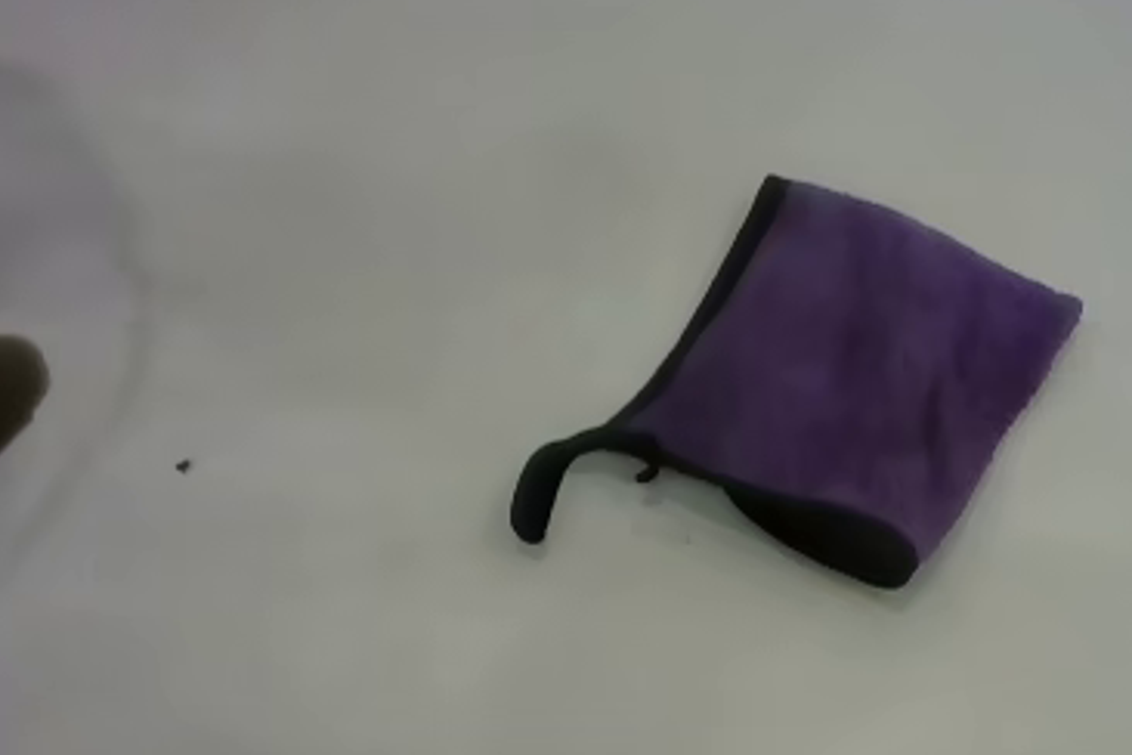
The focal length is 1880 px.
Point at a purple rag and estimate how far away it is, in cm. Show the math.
Pixel: (867, 400)
Endpoints: (676, 344), (960, 518)
Apparent size = √((960 − 676)² + (518 − 344)²) = 333 px
Physical size ≈ 10.6 cm
Depth = focal length × physical size / apparent size = 1880 × 10.6 / 333 = 59.8 cm
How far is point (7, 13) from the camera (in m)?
0.647
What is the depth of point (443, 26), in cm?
65.0
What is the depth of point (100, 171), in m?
0.613
